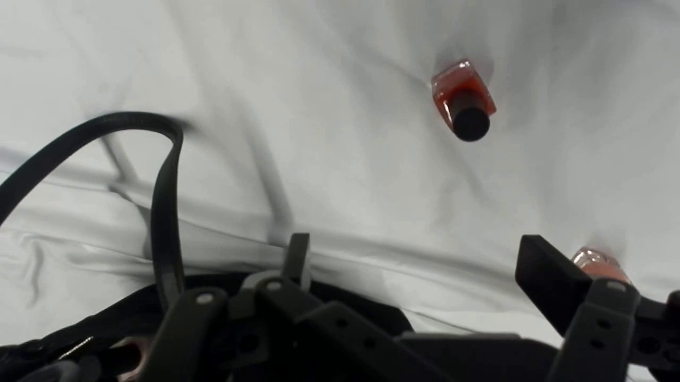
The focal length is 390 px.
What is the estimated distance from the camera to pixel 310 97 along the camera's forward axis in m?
0.28

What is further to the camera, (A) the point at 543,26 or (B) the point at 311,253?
(B) the point at 311,253

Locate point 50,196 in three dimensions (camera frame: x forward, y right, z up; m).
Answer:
(0.361, -0.269, -0.002)

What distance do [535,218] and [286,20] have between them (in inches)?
8.82

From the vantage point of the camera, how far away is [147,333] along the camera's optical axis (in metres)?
0.26

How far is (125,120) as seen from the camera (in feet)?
1.01

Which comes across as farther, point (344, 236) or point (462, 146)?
point (344, 236)

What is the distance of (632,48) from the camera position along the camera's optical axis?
0.743 ft

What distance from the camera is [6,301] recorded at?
0.45 metres

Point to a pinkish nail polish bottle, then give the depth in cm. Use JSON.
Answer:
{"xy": [128, 357], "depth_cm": 25.8}

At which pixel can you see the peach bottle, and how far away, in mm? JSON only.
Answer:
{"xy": [603, 268], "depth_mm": 276}

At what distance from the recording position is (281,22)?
256mm

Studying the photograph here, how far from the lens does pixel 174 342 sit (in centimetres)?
9.1

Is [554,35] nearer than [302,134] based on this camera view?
Yes

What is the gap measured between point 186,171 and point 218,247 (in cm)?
7.4

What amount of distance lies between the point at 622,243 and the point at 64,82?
43.9 cm

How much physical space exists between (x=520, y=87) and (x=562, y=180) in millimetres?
73

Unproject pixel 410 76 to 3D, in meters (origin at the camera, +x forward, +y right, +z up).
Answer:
(0.256, 0.045, 0.077)

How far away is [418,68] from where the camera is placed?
25.3cm
